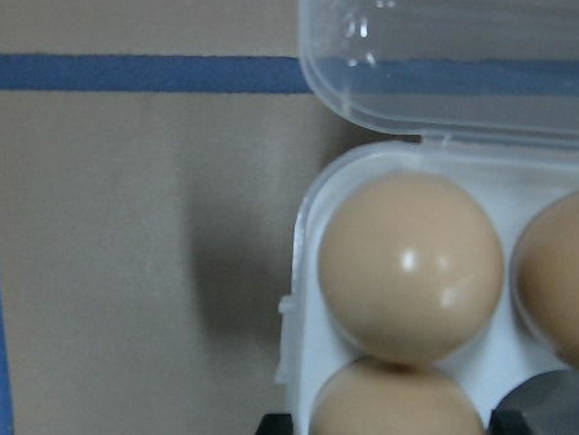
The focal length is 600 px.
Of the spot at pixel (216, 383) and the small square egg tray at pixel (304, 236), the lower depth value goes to the small square egg tray at pixel (304, 236).
